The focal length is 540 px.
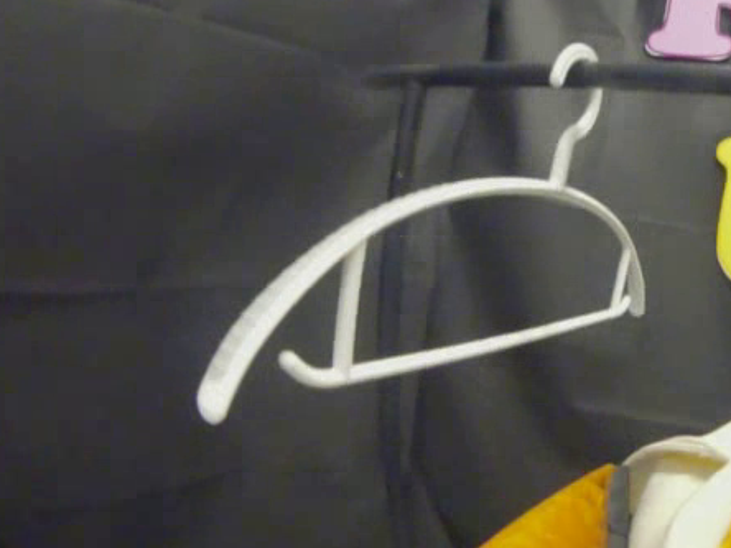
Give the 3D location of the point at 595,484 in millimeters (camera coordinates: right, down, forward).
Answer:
(55, 68, 126)

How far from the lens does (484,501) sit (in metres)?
1.000

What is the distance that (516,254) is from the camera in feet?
3.096

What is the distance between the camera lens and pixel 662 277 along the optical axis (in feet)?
2.521

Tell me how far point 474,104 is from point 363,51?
0.924 feet

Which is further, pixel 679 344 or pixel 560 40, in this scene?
pixel 560 40

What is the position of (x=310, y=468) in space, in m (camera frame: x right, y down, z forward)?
(-0.146, 0.409, 0.960)

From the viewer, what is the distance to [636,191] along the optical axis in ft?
2.649

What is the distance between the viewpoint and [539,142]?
0.935m

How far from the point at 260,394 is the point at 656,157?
2.781 ft

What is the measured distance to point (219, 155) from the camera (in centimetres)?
78.9

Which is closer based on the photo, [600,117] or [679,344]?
[679,344]

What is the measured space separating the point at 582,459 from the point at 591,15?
1046 millimetres

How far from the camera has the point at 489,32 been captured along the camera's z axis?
1.066 m

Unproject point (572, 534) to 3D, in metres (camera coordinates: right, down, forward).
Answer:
(0.039, 0.072, 0.106)

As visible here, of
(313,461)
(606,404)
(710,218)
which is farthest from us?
(313,461)

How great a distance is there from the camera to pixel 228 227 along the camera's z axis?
819mm

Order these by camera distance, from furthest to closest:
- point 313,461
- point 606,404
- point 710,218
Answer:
point 313,461 → point 606,404 → point 710,218

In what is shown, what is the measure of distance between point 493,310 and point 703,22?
78.4 cm

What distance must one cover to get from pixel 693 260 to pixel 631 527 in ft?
2.604

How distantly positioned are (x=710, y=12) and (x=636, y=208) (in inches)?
19.97

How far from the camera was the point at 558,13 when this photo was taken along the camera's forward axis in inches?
38.89

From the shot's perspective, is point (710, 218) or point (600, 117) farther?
point (600, 117)
